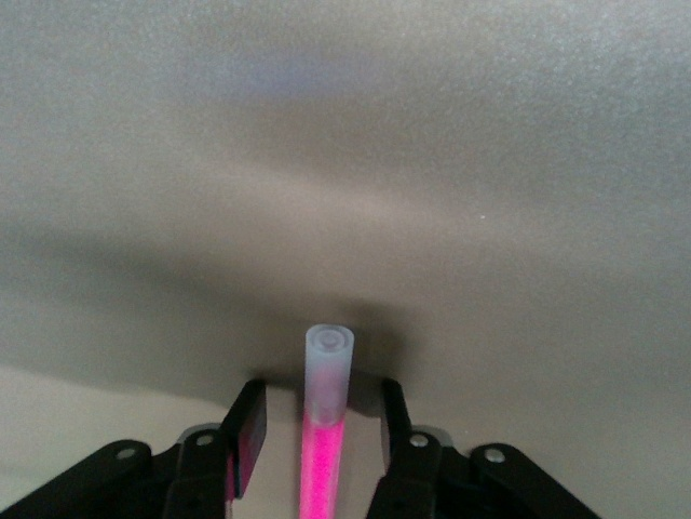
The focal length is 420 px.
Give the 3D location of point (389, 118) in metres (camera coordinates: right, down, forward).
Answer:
(0.010, -0.034, 0.098)

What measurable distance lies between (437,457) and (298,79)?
10.0 cm

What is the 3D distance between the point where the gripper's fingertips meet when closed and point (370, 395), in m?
0.031

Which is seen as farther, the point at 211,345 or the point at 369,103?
the point at 211,345

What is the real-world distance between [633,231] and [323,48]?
92 millimetres

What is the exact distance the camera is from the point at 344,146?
0.334 feet

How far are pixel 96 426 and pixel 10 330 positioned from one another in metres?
0.049

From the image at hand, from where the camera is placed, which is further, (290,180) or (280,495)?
(280,495)

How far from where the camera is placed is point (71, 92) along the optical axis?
97 mm

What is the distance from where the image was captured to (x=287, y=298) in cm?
12.6

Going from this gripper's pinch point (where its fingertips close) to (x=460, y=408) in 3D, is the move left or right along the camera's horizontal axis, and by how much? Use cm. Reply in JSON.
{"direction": "right", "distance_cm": 5.0}

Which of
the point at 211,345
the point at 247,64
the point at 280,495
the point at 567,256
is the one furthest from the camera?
the point at 280,495

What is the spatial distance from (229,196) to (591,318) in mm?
111

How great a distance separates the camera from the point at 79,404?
0.501 feet

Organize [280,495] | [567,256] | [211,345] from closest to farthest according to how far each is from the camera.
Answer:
[567,256] → [211,345] → [280,495]

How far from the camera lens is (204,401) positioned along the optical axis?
0.149m

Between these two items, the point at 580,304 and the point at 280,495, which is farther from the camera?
the point at 280,495

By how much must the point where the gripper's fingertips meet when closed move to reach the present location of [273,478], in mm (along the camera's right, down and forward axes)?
(-21, 26, 7)

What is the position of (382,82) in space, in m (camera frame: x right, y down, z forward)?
(0.008, -0.041, 0.094)

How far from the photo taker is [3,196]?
0.111m

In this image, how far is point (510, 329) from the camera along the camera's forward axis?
128 mm

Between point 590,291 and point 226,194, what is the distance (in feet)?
0.347

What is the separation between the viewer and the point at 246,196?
10.9cm

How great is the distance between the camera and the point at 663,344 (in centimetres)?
12.9

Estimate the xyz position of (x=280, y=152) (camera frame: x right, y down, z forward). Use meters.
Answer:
(-0.017, -0.027, 0.103)

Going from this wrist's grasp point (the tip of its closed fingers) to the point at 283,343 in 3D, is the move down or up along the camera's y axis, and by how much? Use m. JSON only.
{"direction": "up", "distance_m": 0.037}
